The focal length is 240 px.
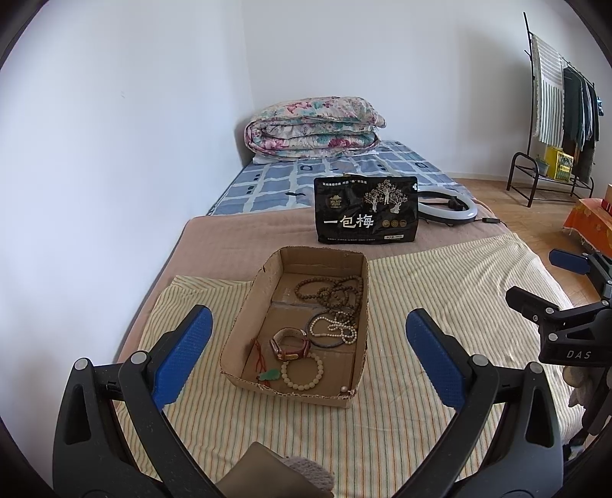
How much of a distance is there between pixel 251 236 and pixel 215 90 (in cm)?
72.0

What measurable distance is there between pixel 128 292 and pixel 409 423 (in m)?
0.552

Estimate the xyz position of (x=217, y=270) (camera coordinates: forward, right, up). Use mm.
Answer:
(492, -197, -64)

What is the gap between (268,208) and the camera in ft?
2.430

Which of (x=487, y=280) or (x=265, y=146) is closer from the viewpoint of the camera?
(x=487, y=280)

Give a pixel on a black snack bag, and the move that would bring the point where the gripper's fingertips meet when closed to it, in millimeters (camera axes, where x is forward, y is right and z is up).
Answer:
(365, 211), offset (380, 131, 102)

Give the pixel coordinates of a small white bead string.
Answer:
(337,326)

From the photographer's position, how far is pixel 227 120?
0.967 metres

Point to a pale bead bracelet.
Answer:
(302,371)

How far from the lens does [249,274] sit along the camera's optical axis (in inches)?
18.74

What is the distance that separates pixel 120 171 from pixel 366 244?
57.9 centimetres

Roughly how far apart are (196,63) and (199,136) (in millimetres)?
309

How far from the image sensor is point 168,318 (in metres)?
0.377

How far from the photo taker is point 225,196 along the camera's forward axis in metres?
0.899

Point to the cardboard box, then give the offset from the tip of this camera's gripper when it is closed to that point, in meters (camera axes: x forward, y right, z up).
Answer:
(245, 318), offset (0.195, -0.090, -0.078)

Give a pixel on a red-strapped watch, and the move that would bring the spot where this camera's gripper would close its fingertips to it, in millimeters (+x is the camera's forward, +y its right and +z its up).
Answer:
(291, 345), offset (199, -23, -121)

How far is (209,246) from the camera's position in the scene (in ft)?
1.873

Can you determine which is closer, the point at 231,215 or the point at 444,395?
the point at 444,395

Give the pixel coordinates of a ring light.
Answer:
[450,213]

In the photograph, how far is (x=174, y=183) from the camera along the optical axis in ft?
1.931

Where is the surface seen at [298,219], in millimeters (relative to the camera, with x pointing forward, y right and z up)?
(641, -23, 60)

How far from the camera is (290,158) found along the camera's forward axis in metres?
1.190
